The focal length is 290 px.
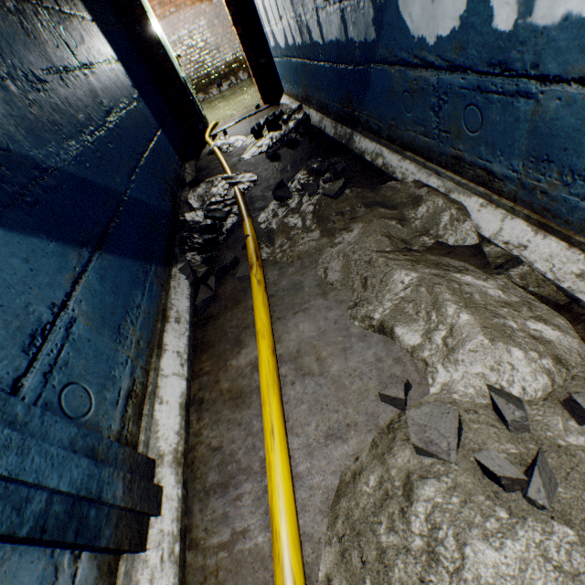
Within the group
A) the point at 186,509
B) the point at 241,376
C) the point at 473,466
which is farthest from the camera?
the point at 241,376

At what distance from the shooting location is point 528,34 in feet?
2.85

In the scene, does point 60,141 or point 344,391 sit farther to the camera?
point 60,141

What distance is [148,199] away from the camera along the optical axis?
2.14 meters

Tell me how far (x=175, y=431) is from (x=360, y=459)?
0.73 meters

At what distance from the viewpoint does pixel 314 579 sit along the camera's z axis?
0.78m

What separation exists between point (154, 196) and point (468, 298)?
2.23 metres

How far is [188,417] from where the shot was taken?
126 centimetres

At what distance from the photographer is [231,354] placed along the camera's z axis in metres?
1.43

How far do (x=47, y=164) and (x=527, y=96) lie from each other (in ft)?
6.05

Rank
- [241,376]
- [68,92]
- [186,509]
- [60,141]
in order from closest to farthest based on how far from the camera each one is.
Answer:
1. [186,509]
2. [241,376]
3. [60,141]
4. [68,92]

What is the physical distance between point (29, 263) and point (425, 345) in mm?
1379

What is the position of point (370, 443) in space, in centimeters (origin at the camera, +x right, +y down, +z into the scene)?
(25, 49, 94)

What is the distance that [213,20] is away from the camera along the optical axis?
25.4 ft

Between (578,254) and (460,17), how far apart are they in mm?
942

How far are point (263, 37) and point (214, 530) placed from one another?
5494 mm

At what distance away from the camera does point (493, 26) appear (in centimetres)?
96

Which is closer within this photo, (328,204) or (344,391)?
(344,391)

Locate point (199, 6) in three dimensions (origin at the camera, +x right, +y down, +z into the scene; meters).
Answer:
(-2.38, -7.33, 7.50)

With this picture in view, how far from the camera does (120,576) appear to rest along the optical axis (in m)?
0.79

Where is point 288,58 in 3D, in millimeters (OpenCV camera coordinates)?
(-49, -2765, 3449)

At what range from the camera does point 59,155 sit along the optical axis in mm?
1364

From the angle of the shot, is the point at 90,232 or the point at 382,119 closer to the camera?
the point at 90,232
